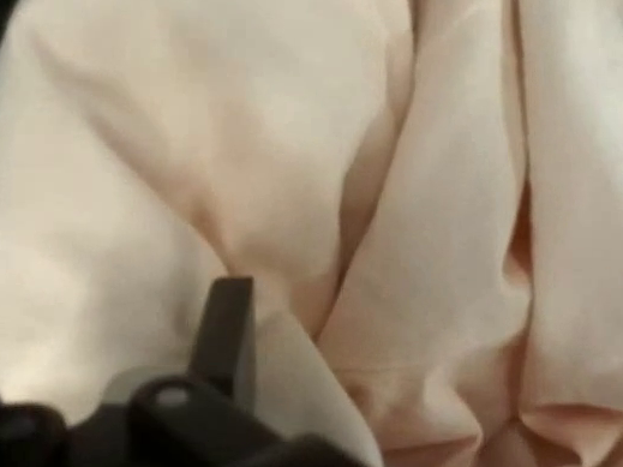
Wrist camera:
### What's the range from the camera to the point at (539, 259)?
Close to 17.7 centimetres.

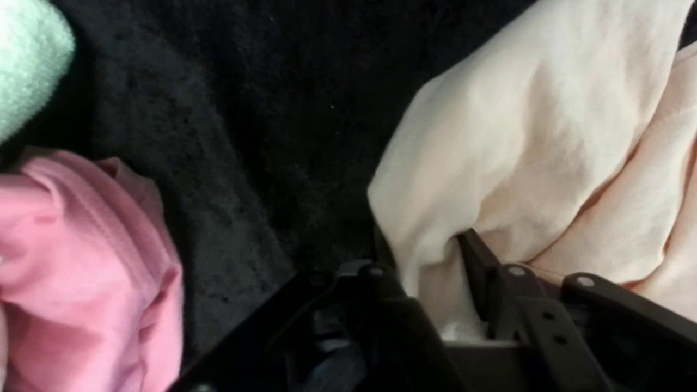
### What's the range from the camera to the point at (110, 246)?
Close to 14.0 centimetres.

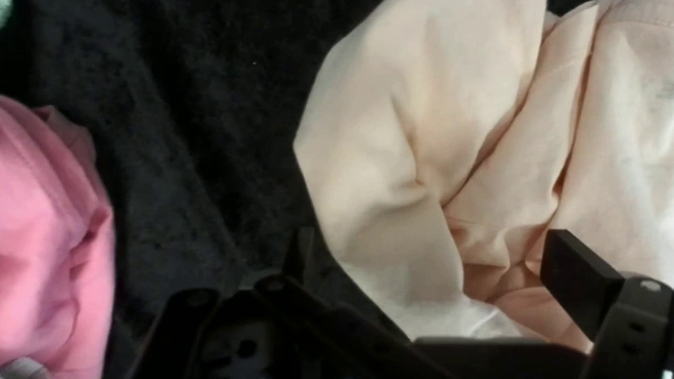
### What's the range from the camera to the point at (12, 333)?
Close to 18.9 centimetres.

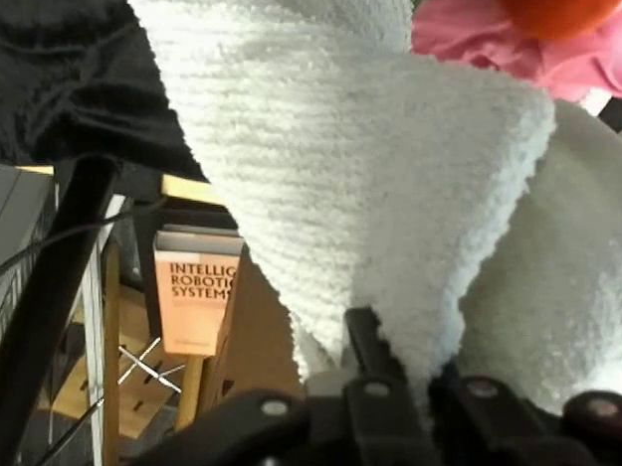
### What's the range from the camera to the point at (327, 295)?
Close to 16.4 centimetres.

